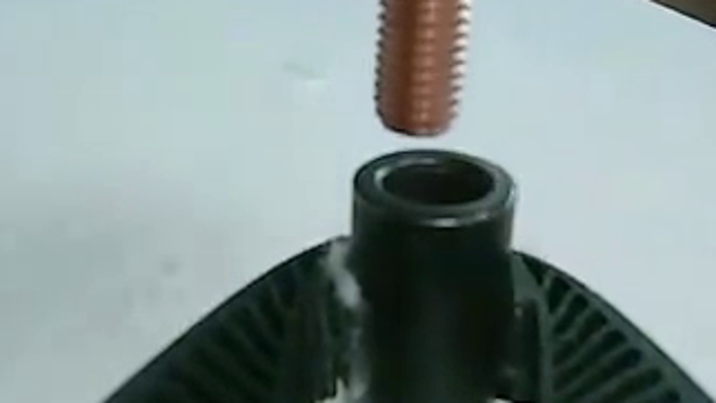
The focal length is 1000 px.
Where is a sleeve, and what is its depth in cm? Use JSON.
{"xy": [430, 326], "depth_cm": 12.1}
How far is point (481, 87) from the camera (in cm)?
42.9
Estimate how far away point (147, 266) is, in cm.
31.2
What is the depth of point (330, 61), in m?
0.433
